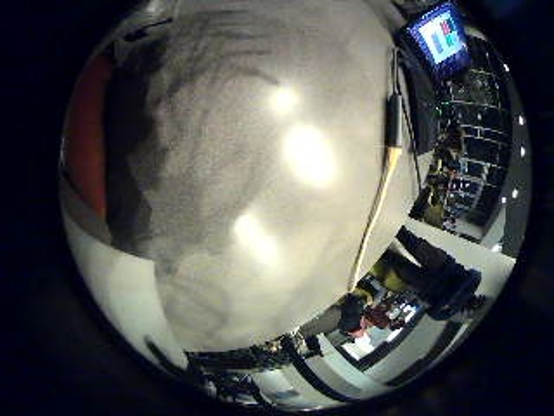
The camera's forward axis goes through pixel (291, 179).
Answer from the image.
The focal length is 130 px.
* **the point at 390,127 camera range:** 12.4 cm
* **farthest of the point at 315,201 and the point at 217,151:** the point at 315,201
* **the point at 314,167 camera range:** 9.5 cm
* **the point at 360,172 vs the point at 262,245 nearer camera:** the point at 262,245
* **estimated depth of the point at 284,292:** 10.8 cm
